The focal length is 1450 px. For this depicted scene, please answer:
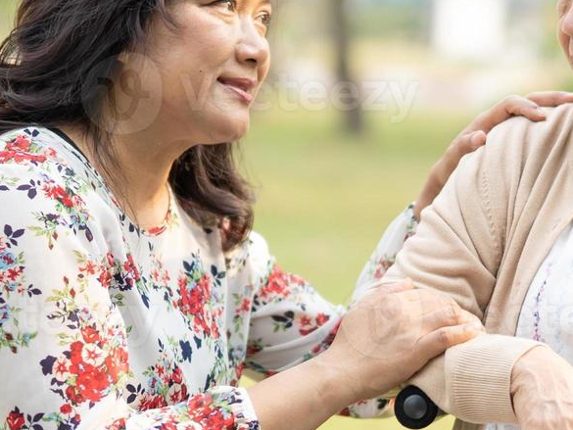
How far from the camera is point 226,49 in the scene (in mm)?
2373

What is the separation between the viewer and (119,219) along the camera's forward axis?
92.8 inches

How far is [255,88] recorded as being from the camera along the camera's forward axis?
2.43 meters

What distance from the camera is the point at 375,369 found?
91.8 inches

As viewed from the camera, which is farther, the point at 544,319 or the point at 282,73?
the point at 282,73

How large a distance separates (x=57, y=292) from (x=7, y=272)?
75mm

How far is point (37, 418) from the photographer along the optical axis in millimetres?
2111

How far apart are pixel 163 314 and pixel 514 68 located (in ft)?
129

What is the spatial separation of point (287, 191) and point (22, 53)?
10.5 m

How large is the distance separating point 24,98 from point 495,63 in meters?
44.2

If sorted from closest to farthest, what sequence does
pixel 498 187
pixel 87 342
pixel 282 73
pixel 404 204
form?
1. pixel 87 342
2. pixel 498 187
3. pixel 404 204
4. pixel 282 73

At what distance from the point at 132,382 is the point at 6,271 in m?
0.29

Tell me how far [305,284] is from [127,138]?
65 centimetres

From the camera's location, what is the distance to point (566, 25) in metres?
2.37

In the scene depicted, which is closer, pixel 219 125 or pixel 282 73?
pixel 219 125

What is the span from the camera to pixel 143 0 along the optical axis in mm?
2352

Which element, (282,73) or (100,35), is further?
(282,73)

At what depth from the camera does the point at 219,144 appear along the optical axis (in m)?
2.74

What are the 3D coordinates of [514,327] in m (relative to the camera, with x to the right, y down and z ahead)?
(0.38, 0.19, 2.44)

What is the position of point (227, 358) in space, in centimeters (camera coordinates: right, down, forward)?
(-11, 26, 270)

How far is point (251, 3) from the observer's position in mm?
2446

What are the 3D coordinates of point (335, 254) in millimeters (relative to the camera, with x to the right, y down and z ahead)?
(320, 254, 9503)

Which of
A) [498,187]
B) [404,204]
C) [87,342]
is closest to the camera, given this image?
[87,342]
